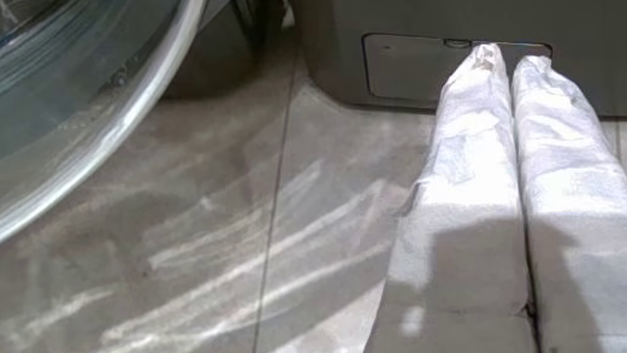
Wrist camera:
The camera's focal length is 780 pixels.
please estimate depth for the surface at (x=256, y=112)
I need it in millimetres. 810
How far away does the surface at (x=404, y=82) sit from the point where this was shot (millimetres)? 723
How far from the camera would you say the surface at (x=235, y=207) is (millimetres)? 770
